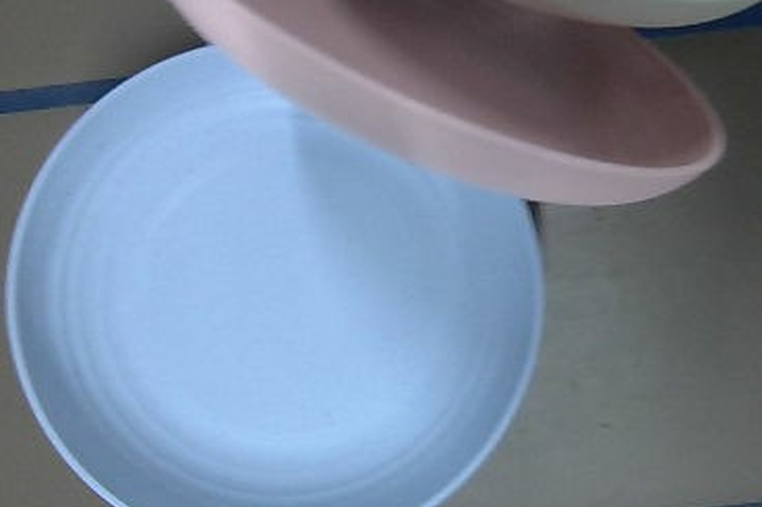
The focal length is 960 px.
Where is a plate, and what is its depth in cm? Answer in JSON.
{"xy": [276, 323], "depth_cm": 41.9}
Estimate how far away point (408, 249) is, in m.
0.42
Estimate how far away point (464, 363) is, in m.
0.41
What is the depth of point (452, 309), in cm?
41.8
